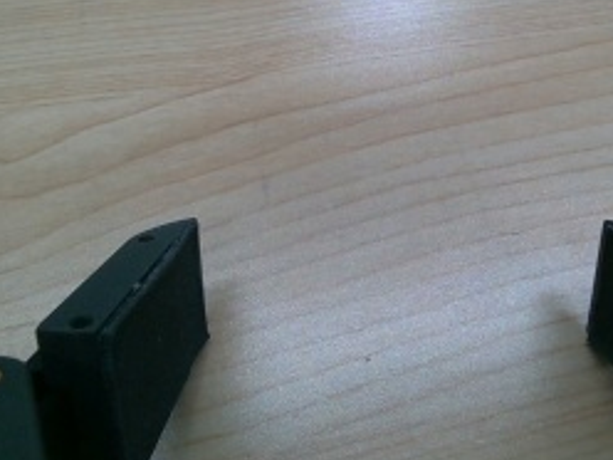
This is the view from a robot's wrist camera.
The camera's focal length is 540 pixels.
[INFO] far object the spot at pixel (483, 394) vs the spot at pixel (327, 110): The spot at pixel (327, 110)
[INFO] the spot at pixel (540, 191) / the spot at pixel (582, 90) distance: 3 cm
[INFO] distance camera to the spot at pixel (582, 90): 13 cm
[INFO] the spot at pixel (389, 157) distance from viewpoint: 12 cm
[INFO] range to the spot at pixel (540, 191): 11 cm
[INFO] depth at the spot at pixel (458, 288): 11 cm
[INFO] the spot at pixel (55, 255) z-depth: 12 cm
